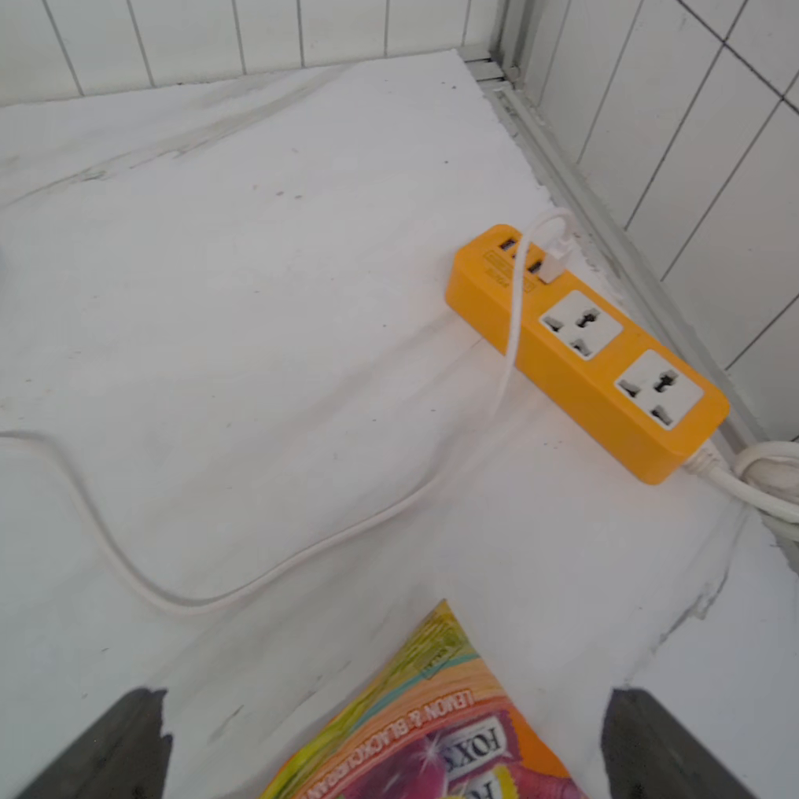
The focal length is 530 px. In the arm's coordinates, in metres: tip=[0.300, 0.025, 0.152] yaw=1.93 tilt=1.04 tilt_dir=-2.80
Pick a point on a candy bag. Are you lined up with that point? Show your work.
Candy bag: at (439, 777)
Spot straight below the gripper: (376, 748)
Error right in the image ~ 0.021 m
Error up in the image ~ -0.008 m
Image right, in the arm's axes = (cos(yaw), sin(yaw)) = (cos(1.93), sin(1.93)) = (-0.352, 0.936)
Image up, in the arm's axes = (-sin(yaw), cos(yaw)) = (-0.936, -0.352)
Move = error right * image right + error up * image up = 0.021 * (-0.352, 0.936) + (-0.008) * (-0.936, -0.352) = (0.000, 0.022) m
New position = tip + move = (0.300, 0.025) + (0.000, 0.022) = (0.300, 0.047) m
Length of the move = sqrt(0.000**2 + 0.022**2) = 0.022 m
Lined up (within 0.02 m)? 0.022 >= 0.02, so no
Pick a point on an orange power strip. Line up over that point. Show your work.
Orange power strip: at (585, 352)
Spot straight below the gripper: (376, 748)
Error right in the image ~ 0.103 m
Error up in the image ~ 0.165 m
Image right, in the arm's axes = (cos(yaw), sin(yaw)) = (cos(1.93), sin(1.93)) = (-0.352, 0.936)
Image up, in the arm's axes = (-sin(yaw), cos(yaw)) = (-0.936, -0.352)
Move = error right * image right + error up * image up = 0.103 * (-0.352, 0.936) + 0.165 * (-0.936, -0.352) = (-0.191, 0.038) m
New position = tip + move = (0.300, 0.025) + (-0.191, 0.038) = (0.109, 0.063) m
Length of the move = sqrt((-0.191)**2 + 0.038**2) = 0.195 m
Lined up already (within 0.02 m)? 0.195 >= 0.02, so no
